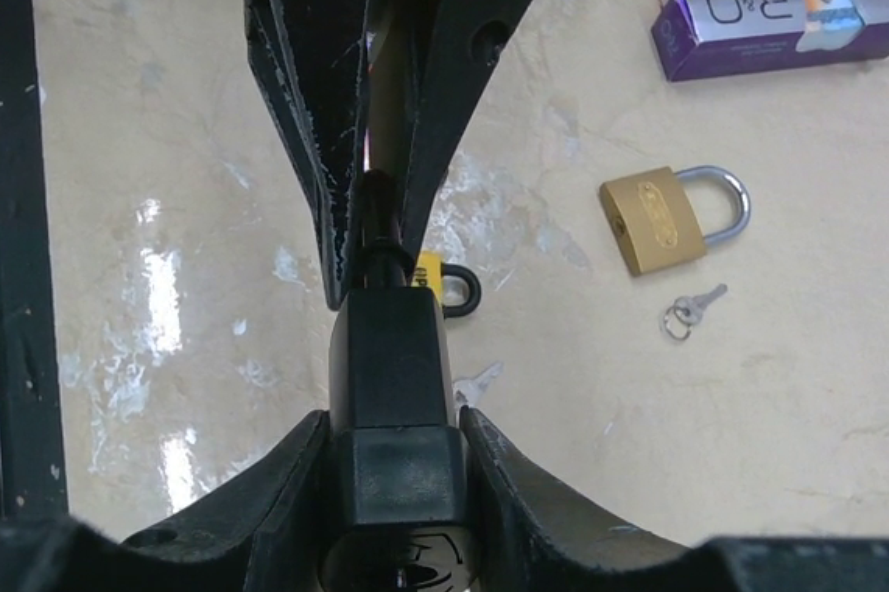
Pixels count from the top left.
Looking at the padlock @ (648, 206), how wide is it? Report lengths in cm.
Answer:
Measured across, the padlock @ (648, 206) comes to 6.5 centimetres.
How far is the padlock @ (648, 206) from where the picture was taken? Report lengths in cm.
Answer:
The padlock @ (648, 206) has a depth from the camera of 40.2 centimetres.
